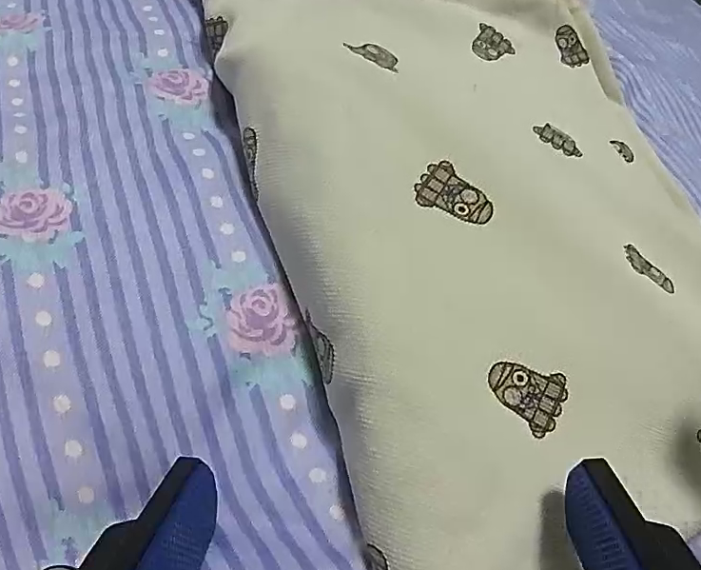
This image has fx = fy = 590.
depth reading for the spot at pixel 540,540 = 10.6cm.
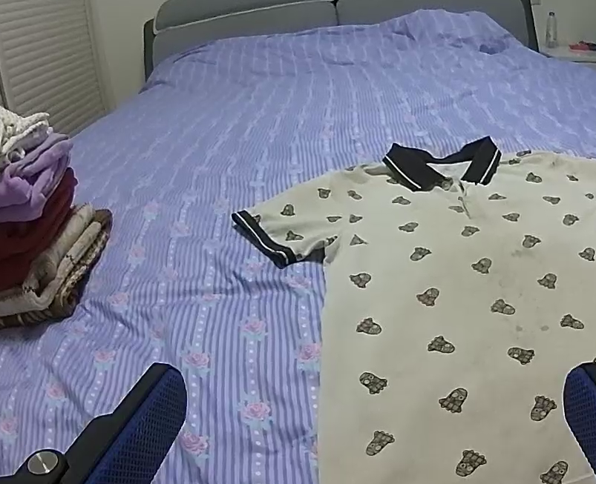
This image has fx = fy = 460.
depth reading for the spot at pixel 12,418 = 33.8cm.
